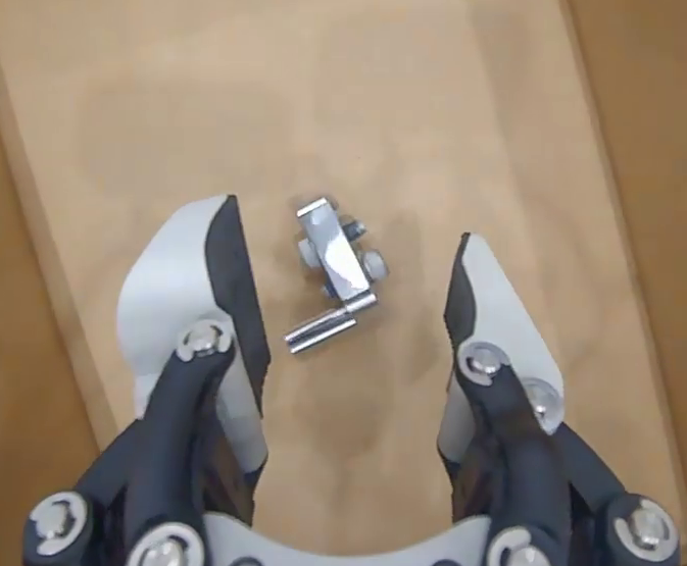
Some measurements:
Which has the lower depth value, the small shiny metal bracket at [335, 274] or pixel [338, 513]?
The small shiny metal bracket at [335, 274]
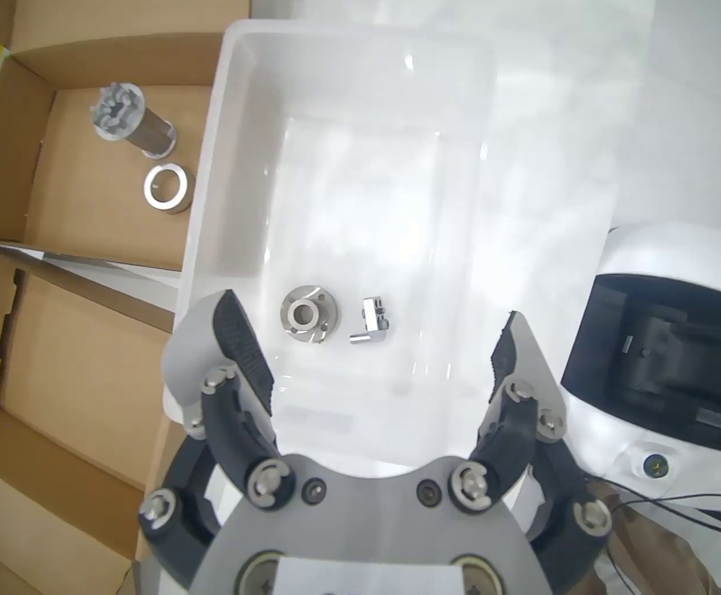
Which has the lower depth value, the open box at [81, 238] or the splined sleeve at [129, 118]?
The splined sleeve
